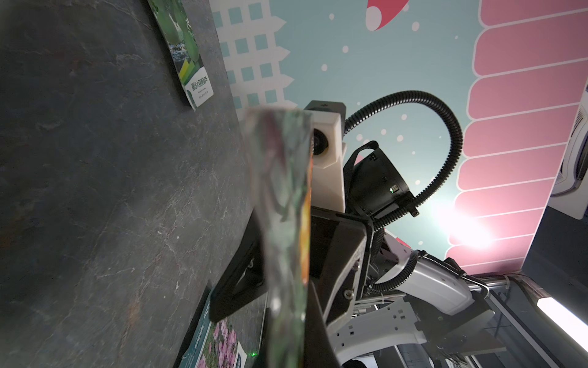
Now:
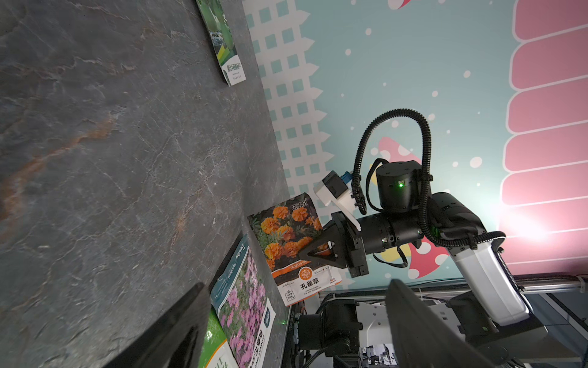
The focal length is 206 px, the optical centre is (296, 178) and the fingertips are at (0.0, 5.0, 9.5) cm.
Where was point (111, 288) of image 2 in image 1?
out of view
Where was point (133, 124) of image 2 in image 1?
[60, 208]
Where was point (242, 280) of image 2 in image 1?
[211, 341]
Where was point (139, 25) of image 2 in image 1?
[67, 58]
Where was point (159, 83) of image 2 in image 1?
[100, 135]
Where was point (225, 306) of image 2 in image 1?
out of view
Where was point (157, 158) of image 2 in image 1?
[99, 239]
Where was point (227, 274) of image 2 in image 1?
[194, 344]
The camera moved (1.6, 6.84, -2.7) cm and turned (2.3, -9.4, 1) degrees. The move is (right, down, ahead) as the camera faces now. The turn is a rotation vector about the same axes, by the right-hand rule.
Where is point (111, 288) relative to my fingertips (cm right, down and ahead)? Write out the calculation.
In image 1: out of view, so can't triangulate
Estimated depth ~ 14.3 cm
Right of the camera ~ -12.9 cm
Down from the camera ~ 7.2 cm
Offset = (right, down, depth) - fingertips = (-12.9, 7.2, 14.3) - (0.0, 5.0, 9.5) = (-12.9, 2.2, 4.8) cm
Between the fingers? no
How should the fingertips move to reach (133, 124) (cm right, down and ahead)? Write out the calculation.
In image 1: (60, 208)
Lens distortion: small
Without the rotation = (60, 208) rotated by (-2.3, 9.4, -1) degrees = (126, 215)
Parallax in y = 215 - 124 = 91 px
Pixels from centre = 215 - 178 = 37 px
Depth = (focal length * move down - pixels from centre * move ahead) / parallax = (206 * 6.84 - 37 * (-2.7)) / 91 = (1409.04 - (-99.9)) / 91 = 1508.94 / 91 = 16.6 cm
Right of the camera ~ -13.2 cm
Down from the camera ~ -4.1 cm
Offset = (right, down, depth) - fingertips = (-13.2, -4.1, 16.6) - (0.0, 5.0, 9.5) = (-13.2, -9.1, 7.1) cm
Between the fingers? no
